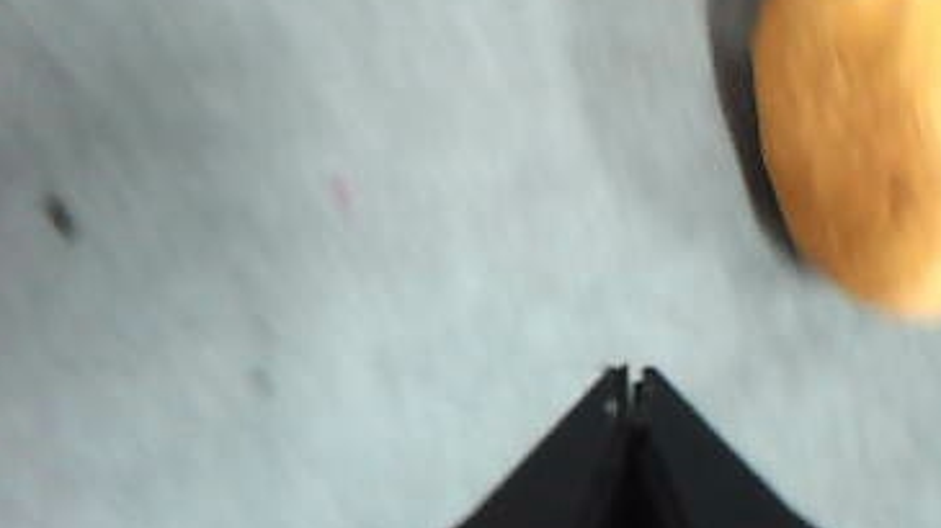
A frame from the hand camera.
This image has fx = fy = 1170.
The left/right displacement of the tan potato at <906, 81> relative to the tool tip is 0.051 meters right.
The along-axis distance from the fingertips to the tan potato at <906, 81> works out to 0.094 meters.
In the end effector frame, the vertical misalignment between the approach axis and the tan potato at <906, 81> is 0.011 meters up.
